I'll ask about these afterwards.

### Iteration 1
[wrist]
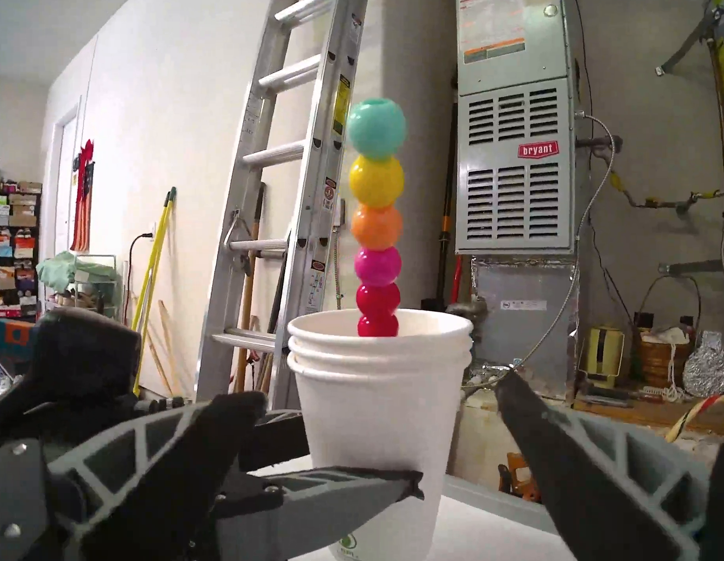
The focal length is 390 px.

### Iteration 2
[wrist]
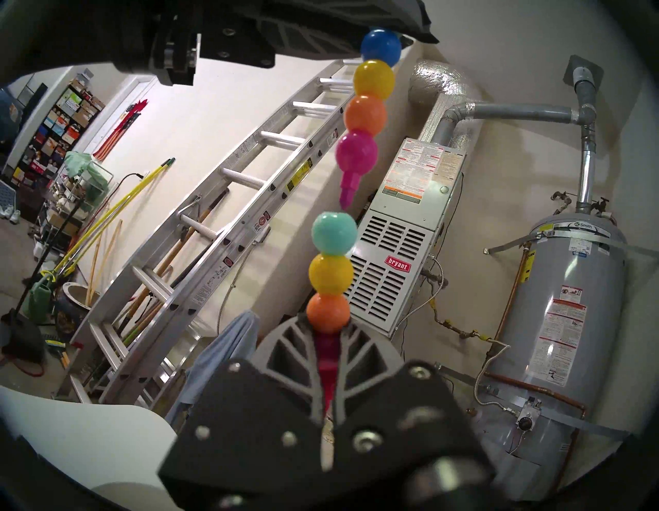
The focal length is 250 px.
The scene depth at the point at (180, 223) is 1.13 m.
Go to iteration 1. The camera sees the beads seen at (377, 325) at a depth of 0.15 m.
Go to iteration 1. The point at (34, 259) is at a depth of 3.66 m.
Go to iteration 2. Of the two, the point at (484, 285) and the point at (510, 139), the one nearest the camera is the point at (484, 285).
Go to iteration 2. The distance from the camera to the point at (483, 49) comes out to 1.58 m.
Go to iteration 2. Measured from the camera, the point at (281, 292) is 1.40 m away.
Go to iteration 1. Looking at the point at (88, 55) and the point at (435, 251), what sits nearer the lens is the point at (435, 251).
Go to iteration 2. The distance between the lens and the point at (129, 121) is 2.49 m.
